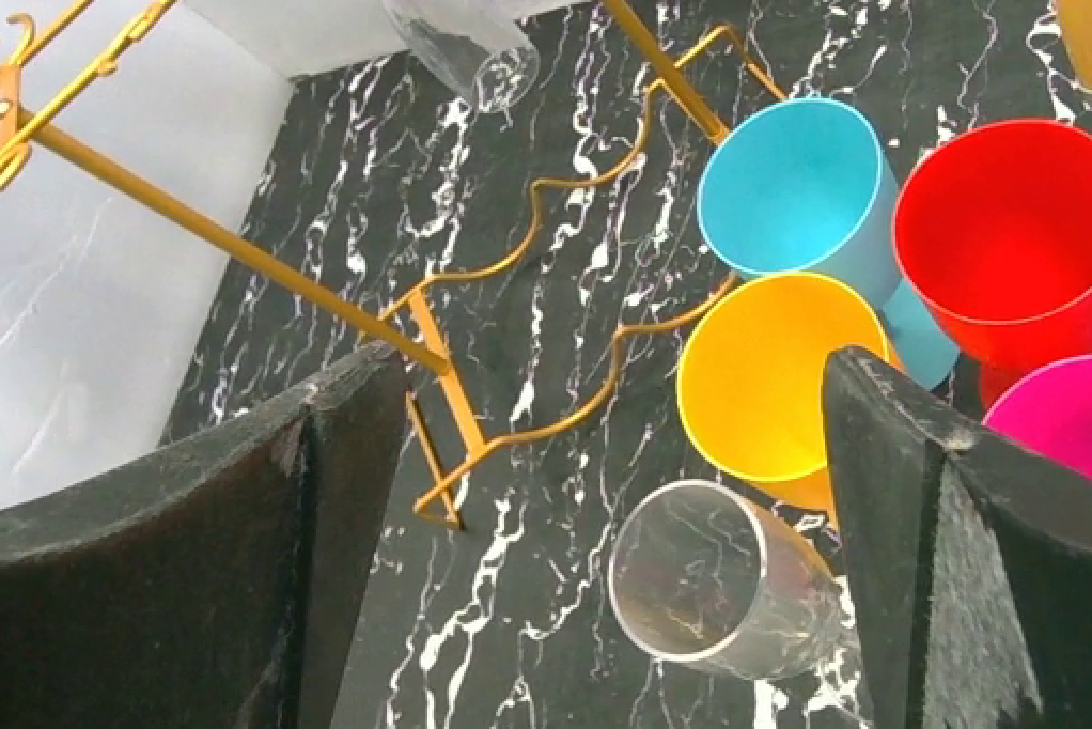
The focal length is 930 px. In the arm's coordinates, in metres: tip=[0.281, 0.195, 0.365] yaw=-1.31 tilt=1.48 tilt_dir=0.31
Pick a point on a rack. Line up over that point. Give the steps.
Rack: at (30, 125)
Going straight down, the gripper lands at: (1033, 679)
Offset right in the image: about -0.275 m
Offset up in the image: about 0.180 m
Image right, in the arm's axes = (cos(yaw), sin(yaw)) = (cos(-1.31), sin(-1.31)) = (0.258, -0.966)
Image up, in the arm's axes = (-sin(yaw), cos(yaw)) = (0.966, 0.258)
Move = offset right * image right + offset up * image up = -0.275 * (0.258, -0.966) + 0.180 * (0.966, 0.258) = (0.103, 0.312) m
Goal = tip + move = (0.281, 0.195) + (0.103, 0.312) = (0.384, 0.507) m
Distance to move = sqrt(0.103^2 + 0.312^2) = 0.329 m
Lined up before the move (within 0.02 m)? 0.329 >= 0.02, so no
